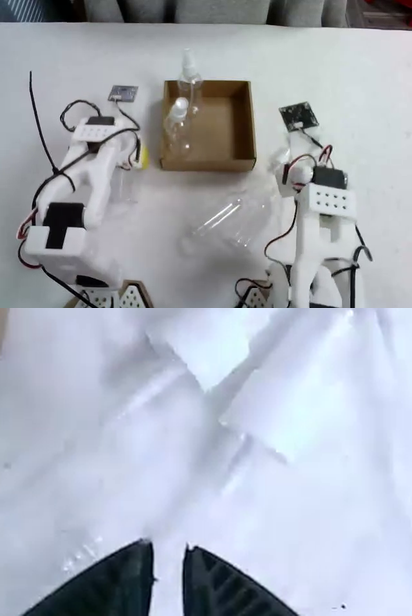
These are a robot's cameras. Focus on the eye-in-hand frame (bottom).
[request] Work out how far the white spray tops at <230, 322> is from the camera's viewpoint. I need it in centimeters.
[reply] 18.3 centimeters
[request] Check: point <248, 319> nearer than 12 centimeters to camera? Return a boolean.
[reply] false
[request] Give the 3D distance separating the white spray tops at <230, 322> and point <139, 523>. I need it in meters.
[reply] 0.064 meters
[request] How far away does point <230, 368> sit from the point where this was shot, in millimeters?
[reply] 182 millimeters
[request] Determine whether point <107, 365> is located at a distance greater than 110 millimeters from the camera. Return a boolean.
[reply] true
